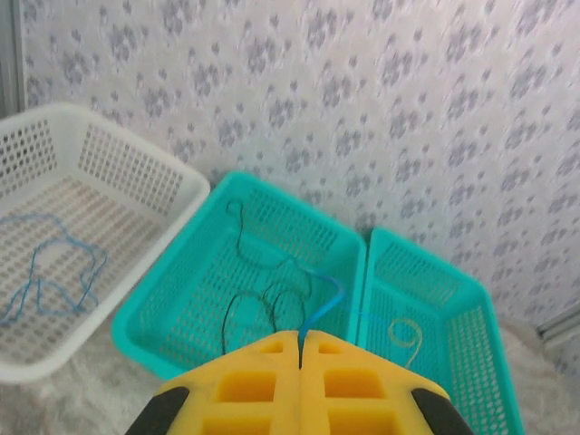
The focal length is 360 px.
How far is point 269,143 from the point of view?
0.569 m

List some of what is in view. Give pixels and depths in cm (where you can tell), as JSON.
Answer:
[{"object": "white basket", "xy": [136, 154], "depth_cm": 54.5}, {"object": "thin blue cable", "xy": [326, 309]}, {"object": "teal basket", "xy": [304, 229], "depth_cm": 62.4}]

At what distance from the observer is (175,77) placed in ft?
1.645

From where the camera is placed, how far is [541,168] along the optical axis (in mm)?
583

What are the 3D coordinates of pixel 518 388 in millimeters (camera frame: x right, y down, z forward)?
(439, 333, 687)

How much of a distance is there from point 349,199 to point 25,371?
1.637ft

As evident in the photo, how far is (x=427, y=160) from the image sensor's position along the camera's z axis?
58.1 centimetres

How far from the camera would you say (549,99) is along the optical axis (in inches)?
19.89

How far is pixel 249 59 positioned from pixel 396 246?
416 millimetres

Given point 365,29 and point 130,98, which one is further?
point 130,98

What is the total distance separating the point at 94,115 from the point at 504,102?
607 mm

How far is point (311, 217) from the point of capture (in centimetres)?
61.1

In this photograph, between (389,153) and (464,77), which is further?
(389,153)

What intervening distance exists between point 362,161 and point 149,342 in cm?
41.0

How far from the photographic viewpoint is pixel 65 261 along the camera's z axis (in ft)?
1.529

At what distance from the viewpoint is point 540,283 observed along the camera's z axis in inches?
30.66

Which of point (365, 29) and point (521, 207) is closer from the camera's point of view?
point (365, 29)

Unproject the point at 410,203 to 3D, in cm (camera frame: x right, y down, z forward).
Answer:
(20.9, -2.6, 64.1)
